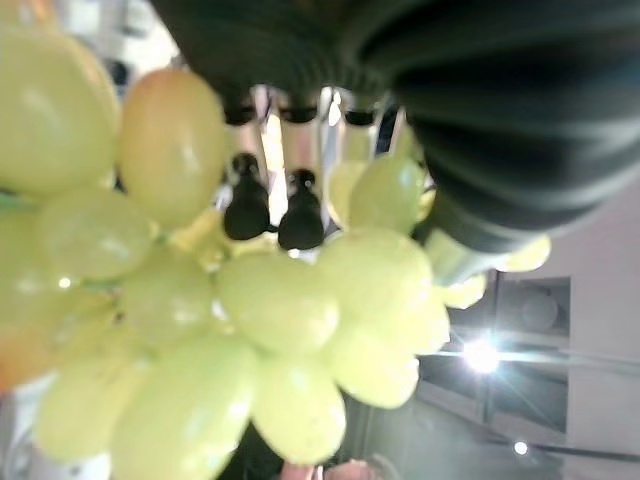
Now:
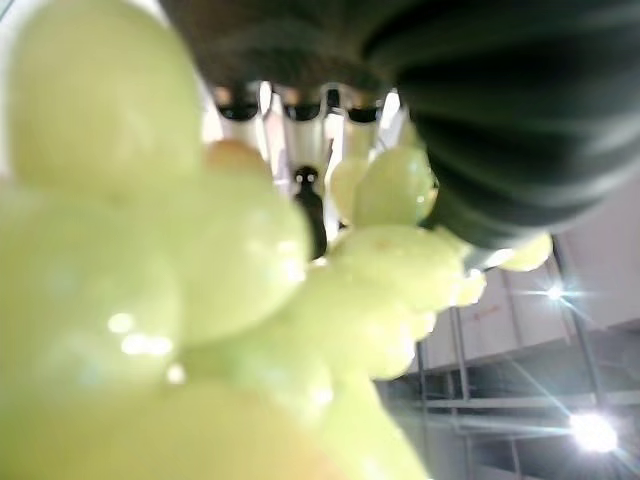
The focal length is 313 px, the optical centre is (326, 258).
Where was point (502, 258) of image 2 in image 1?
on the gripper
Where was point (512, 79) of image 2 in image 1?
on the gripper
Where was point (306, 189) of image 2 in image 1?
on the gripper
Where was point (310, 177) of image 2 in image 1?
on the gripper
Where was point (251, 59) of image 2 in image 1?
on the gripper
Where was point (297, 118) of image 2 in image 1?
on the gripper
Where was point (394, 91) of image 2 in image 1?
on the gripper
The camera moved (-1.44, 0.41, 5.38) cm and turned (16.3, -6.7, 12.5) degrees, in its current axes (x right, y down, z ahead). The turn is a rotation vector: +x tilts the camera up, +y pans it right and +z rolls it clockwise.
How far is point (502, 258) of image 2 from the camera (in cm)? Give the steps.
In image 1: it moves with the camera, so can't triangulate
Estimated depth ≈ 8.1 cm
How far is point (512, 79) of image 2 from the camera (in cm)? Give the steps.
In image 1: it moves with the camera, so can't triangulate
Estimated depth ≈ 4.2 cm
